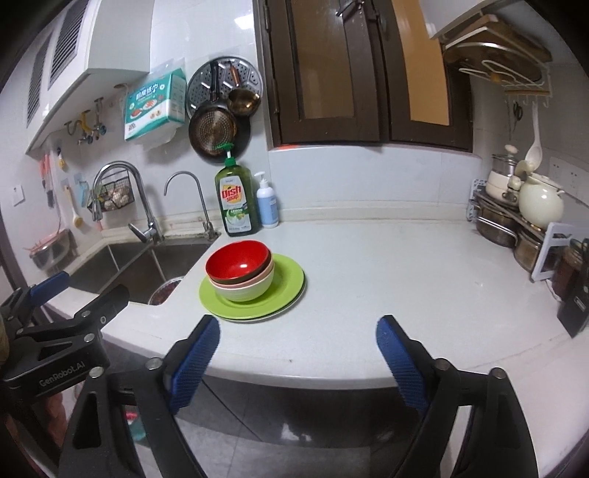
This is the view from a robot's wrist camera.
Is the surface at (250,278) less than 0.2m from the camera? No.
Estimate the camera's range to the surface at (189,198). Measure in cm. 74.1
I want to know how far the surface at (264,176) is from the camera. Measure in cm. 63.1
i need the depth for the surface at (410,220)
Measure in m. 0.659
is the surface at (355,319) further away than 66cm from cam No.
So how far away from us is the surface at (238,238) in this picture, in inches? 25.8
